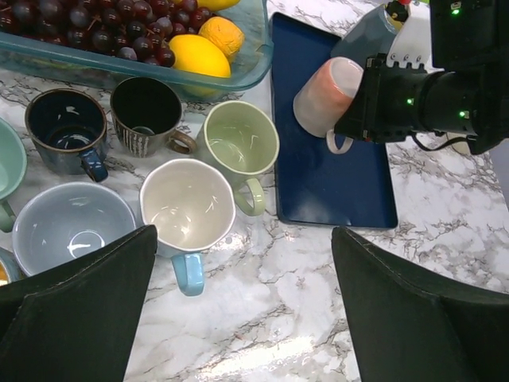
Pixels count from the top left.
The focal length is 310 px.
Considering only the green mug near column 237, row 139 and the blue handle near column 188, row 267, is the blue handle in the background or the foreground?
the foreground
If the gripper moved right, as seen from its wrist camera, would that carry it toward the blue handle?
no
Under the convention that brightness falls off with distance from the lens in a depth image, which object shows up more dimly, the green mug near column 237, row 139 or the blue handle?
the green mug
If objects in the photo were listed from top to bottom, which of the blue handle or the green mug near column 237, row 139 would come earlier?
the green mug
